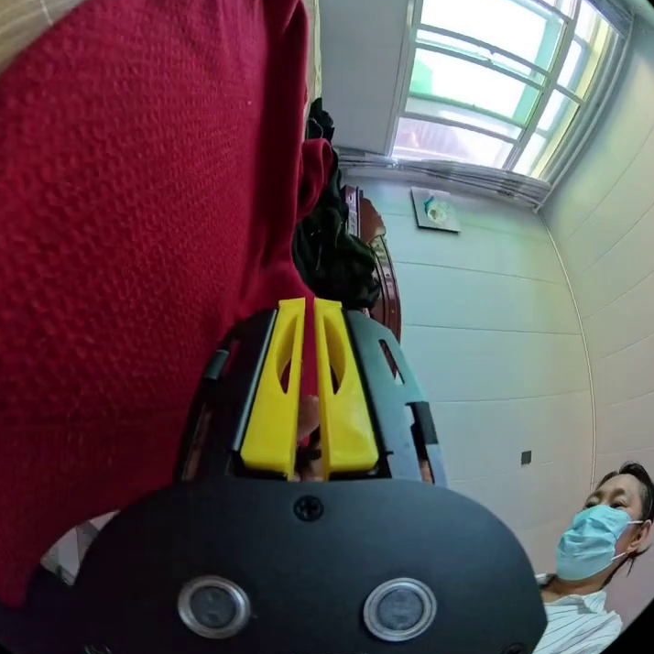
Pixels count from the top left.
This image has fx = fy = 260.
From where the picture was taken, the point at (239, 447) is about 0.065m away.
As for the point at (210, 502) and the point at (343, 421), the farther away is the point at (343, 421).
In terms of distance to the camera, between the point at (246, 488) and the point at (250, 403) the larger belongs to the point at (250, 403).
Relative to the camera, the point at (386, 455) sits at a depth of 0.066m.
Along the camera's viewing axis, the point at (214, 461) is 0.060m out.
Measured point to point, the point at (250, 403) and the point at (343, 421) are 0.028m apart.
Measured point to point, the point at (214, 461) and the point at (210, 502) are 0.015m apart.
